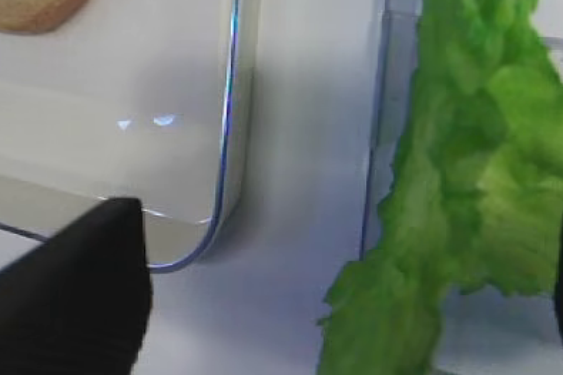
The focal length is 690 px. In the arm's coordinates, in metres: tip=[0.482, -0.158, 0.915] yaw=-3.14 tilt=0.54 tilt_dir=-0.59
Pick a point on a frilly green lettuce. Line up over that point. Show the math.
Frilly green lettuce: pixel (483, 141)
Going straight down, the gripper lands at: (411, 201)
Gap right in the picture: about 0.016 m
Gap up in the picture: about 0.014 m
Picture right, in the arm's axes = (cos(yaw), sin(yaw)) = (cos(-3.14), sin(-3.14)) = (-1.000, -0.002)
Picture up, in the arm's axes = (-sin(yaw), cos(yaw)) = (0.002, -1.000)
Move = gap right * picture right + gap up * picture up = 0.016 * (-1.000, -0.002) + 0.014 * (0.002, -1.000) = (-0.016, -0.014) m
New position = tip + move = (0.482, -0.158) + (-0.016, -0.014) = (0.466, -0.172) m
Length of the move = sqrt((-0.016)^2 + (-0.014)^2) = 0.021 m
Already lined up (within 0.02 m)? 0.021 >= 0.02, so no
